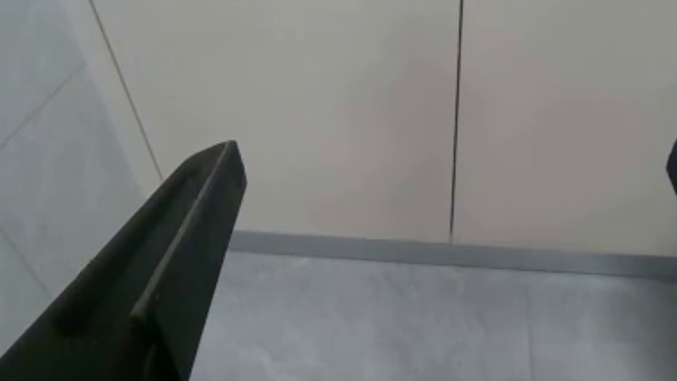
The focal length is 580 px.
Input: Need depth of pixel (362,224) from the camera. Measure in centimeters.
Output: 86.1 centimeters
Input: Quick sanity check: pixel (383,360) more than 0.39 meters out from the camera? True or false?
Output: True
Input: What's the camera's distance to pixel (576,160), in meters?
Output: 0.692 meters
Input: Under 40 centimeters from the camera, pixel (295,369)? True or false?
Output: False
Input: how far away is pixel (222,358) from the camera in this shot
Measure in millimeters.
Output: 908 millimeters
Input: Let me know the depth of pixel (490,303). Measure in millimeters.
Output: 903 millimeters
